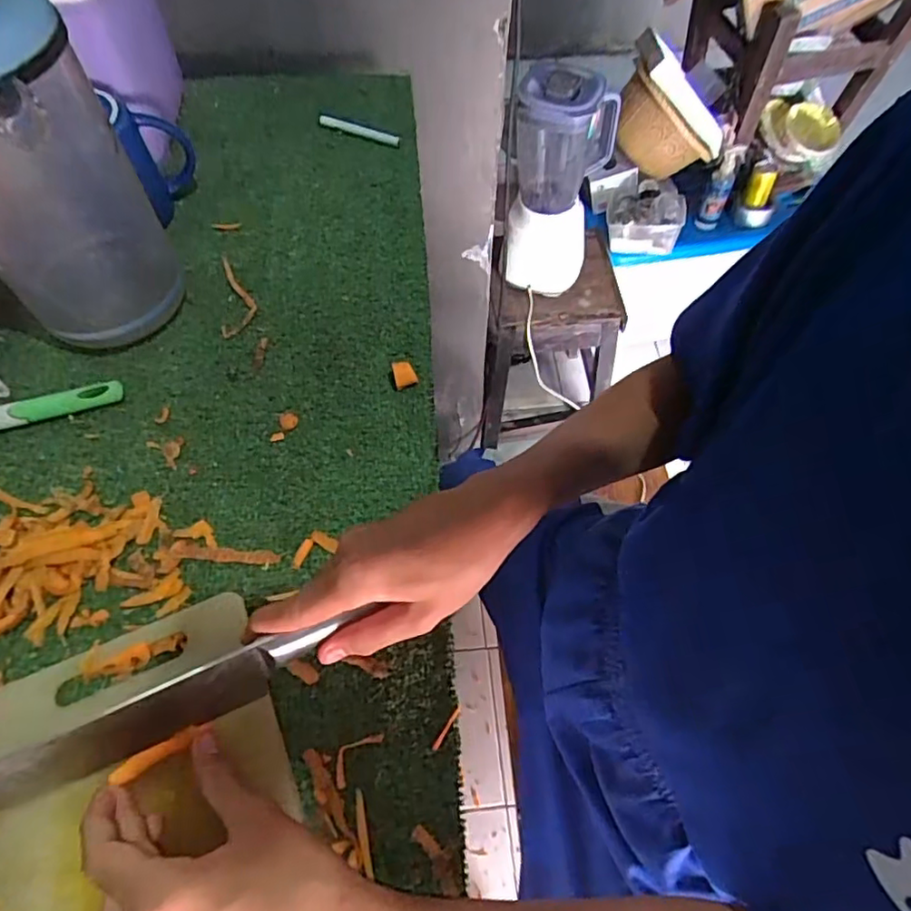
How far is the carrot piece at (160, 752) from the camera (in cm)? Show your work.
Endpoints: (108, 783), (202, 727)
Physical size ≈ 5.7 cm
Size in pixels = √((202 − 108)² + (783 − 727)²) = 109 px
Focal length ≈ 600 px
Distance = focal length × physical size ÷ size in pixels = 600 × 5.7 ÷ 109 = 31.4 cm
